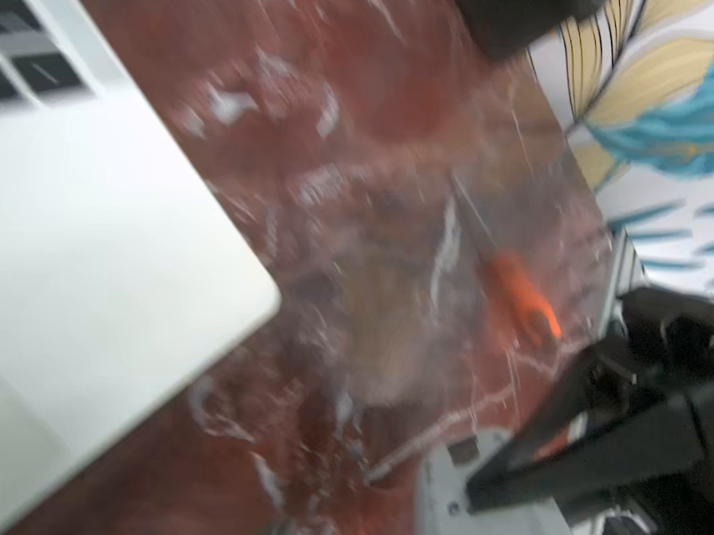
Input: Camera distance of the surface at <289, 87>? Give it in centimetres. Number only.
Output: 25.7
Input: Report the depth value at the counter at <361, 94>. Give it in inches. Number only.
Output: 11.7
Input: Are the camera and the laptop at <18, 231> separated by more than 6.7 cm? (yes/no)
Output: Yes.
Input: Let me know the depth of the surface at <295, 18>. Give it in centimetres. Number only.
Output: 27.8
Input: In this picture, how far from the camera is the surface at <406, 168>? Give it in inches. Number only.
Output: 12.0
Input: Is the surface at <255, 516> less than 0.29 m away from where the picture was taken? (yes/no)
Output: Yes.
